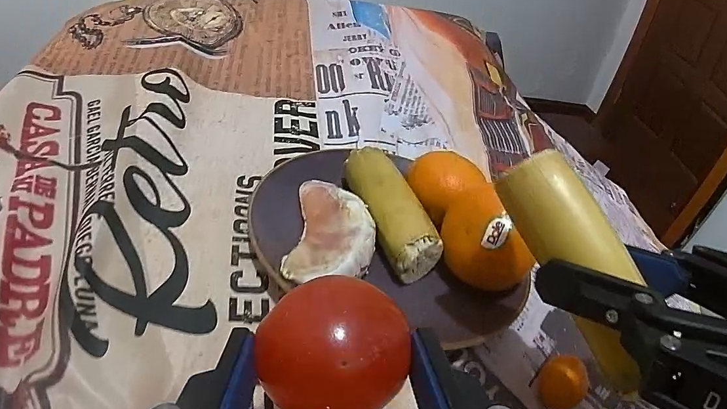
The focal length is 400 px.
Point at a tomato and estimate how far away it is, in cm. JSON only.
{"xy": [332, 349], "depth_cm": 10.3}
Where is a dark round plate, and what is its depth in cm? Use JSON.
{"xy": [463, 314], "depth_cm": 23.1}
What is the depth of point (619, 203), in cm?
36.1
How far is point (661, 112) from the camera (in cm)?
143.1
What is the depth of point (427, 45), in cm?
47.3
